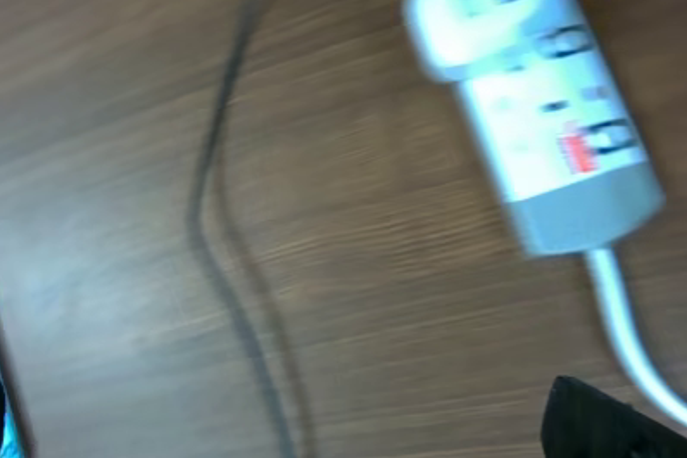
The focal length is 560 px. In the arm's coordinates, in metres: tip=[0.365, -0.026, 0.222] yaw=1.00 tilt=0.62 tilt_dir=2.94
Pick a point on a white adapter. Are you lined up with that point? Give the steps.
White adapter: at (496, 23)
Where the gripper would land if it went straight down: (378, 317)
Error right in the image ≈ 0.063 m
Error up in the image ≈ 0.141 m
Image right, in the arm's axes = (cos(yaw), sin(yaw)) = (cos(1.00), sin(1.00)) = (0.540, 0.841)
Image up, in the arm's axes = (-sin(yaw), cos(yaw)) = (-0.841, 0.540)
Move = error right × image right + error up × image up = 0.063 × (0.540, 0.841) + 0.141 × (-0.841, 0.540) = (-0.085, 0.129) m
New position = tip + move = (0.365, -0.026) + (-0.085, 0.129) = (0.280, 0.103) m
Distance to move = √((-0.085)² + 0.129²) = 0.154 m
Lined up (within 0.02 m)? 0.154 ≥ 0.02, so no
